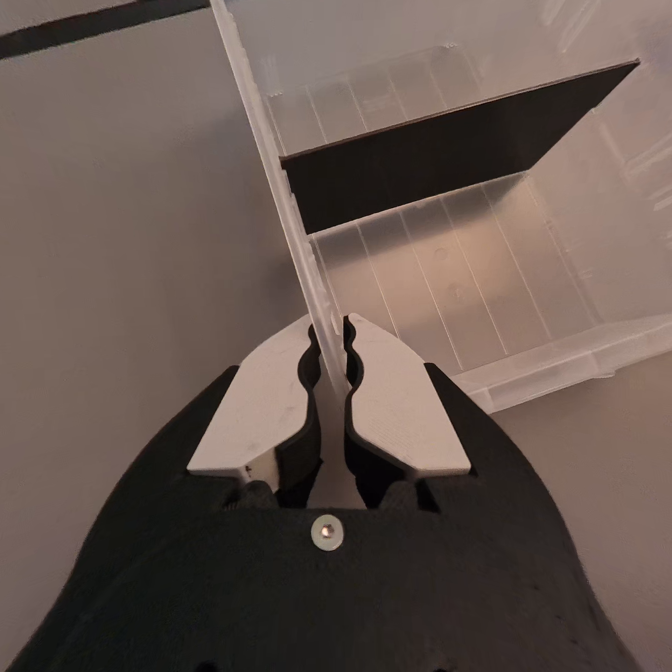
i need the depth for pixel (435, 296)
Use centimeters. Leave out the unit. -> 20.8
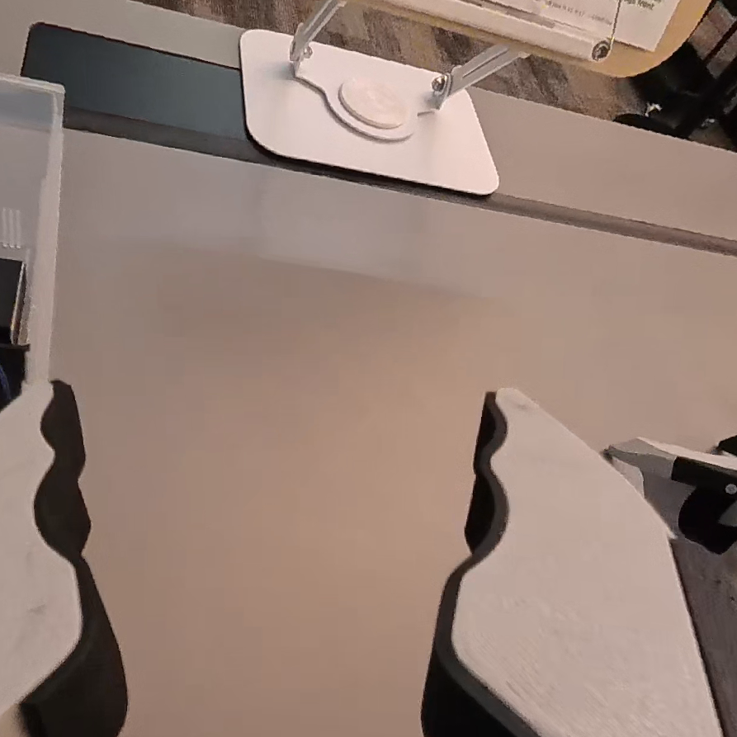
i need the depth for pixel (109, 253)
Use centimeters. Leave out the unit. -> 41.0
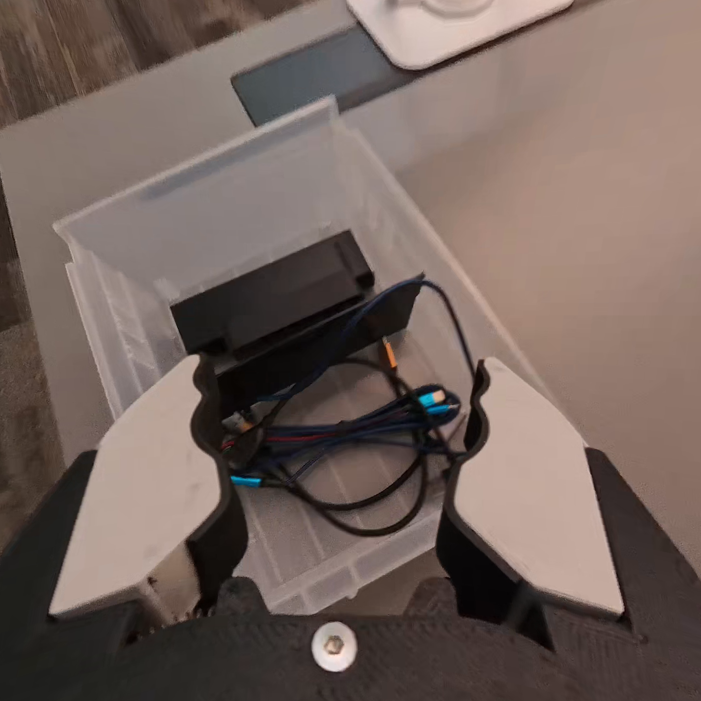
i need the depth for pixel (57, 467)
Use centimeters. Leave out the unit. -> 104.2
